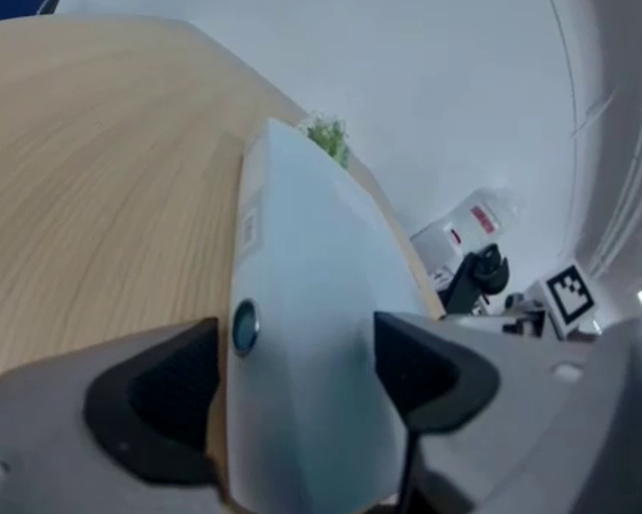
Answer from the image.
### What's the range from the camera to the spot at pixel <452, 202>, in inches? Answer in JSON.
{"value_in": 48.9}

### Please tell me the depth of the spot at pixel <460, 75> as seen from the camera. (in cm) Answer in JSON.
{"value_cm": 66.0}

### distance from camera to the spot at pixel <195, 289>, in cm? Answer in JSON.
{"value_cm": 13.0}

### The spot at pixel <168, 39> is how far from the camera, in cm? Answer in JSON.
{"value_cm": 24.6}

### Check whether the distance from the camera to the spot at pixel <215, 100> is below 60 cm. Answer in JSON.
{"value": true}

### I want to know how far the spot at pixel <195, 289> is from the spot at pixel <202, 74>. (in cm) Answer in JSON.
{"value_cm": 39.6}

